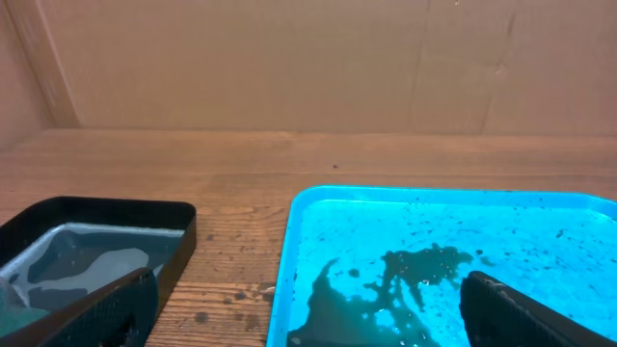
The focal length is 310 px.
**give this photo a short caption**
two containers on a wooden table

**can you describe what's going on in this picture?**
a bright blue tray sits on the right and a black-rimmed container sits on the left, both on a brown wooden surface with a plain tan, cardboard-like wall behind. dark gripper fingers poke in from the bottom, and there are dark patches inside the blue tray that look like shadows or reflections. nothing is clearly being held.

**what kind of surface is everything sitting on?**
it's a brown wooden surface with visible grain and a few knots.

**Can you tell if the spot at (423,120) is closer to the camera than the turquoise tray at (501,240)?**
Nope

**Compare the spot at (146,247) with the spot at (409,185): which one is closer to the camera?**
spot at (146,247)

**The turquoise tray at (501,240) from the spot at (80,165), distance? Use millimetres. Leave out the unit.**
612

